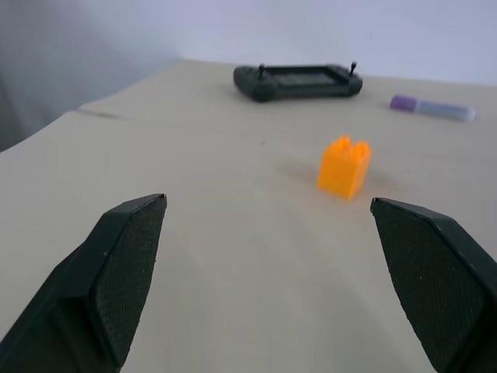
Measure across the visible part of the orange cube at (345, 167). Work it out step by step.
Real size ≈ 4.2 cm
Opposite edges: (320, 161), (366, 173)
Size in pixels = sqrt((366 - 320)^2 + (173 - 161)^2) = 48 px
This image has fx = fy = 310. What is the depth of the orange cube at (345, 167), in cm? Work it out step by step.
Distance = focal length * real size / size in pixels = 310 * 4.2 / 48 = 27.1 cm
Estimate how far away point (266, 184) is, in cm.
26.3
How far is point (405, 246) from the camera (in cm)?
8.2
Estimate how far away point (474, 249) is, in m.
0.066
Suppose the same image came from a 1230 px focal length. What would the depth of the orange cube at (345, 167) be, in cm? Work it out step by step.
Distance = focal length * real size / size in pixels = 1230 * 4.2 / 48 = 107.6 cm
